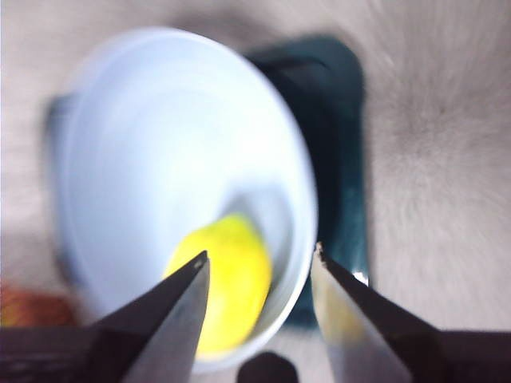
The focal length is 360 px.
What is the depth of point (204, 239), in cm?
17.6
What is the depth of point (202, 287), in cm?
11.5
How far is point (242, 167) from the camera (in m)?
0.209
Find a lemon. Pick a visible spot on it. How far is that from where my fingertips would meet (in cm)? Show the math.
Where the fingertips would meet: at (264, 276), depth ≈ 12.3 cm
Lemon: at (227, 279), depth ≈ 17.2 cm
Ahead = object depth − fingertip depth = 17.2 − 12.3 = 4.9 cm
Right of the fingertips ≈ -1.7 cm
Down from the fingertips ≈ 1.3 cm
Total distance = √(ahead² + right² + down²) = √(4.9² + (-1.7)² + 1.3²) = 5.3 cm
